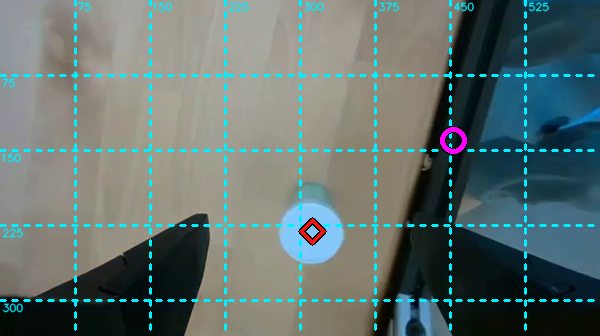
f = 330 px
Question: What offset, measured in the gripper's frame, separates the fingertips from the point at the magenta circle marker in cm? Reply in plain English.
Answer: It's 8.8 centimeters right, 1.0 centimeters up and 8.2 centimeters forward.

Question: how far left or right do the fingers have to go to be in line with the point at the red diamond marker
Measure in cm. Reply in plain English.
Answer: Approximately 0.4 centimeters right.

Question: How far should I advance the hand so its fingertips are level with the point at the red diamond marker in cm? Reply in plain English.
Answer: Still 2.3 centimeters.

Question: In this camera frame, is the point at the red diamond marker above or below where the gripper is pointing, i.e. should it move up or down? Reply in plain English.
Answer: Direction: down.

